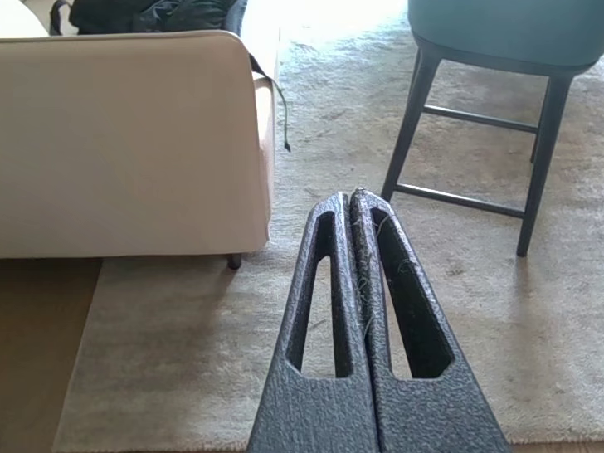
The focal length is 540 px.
The camera sees pixel 567,141 at a depth of 5.2 ft.
The range from the camera to pixel 544,258 is 4.3 ft.
Pixel 564,145 has a depth from the camera of 5.2 ft.
Seen from the camera, pixel 521,243 lies at a depth of 4.3 ft.
In this image, the depth of pixel 94,103 is roughly 2.8 ft.
